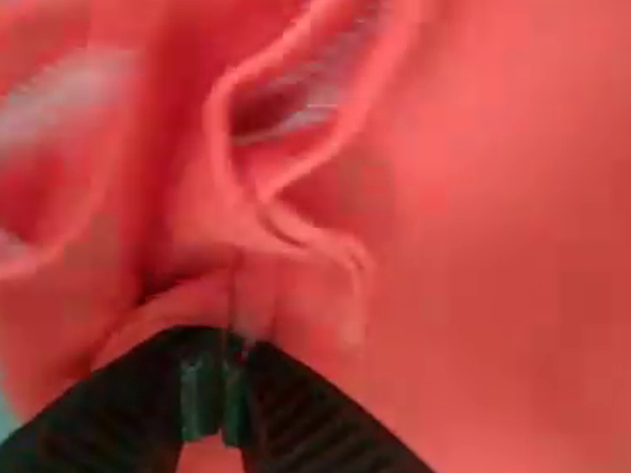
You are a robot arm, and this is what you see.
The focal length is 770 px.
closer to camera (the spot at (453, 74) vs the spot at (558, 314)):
The spot at (453, 74).
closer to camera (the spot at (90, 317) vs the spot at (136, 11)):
The spot at (136, 11).
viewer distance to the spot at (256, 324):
13.6 cm.
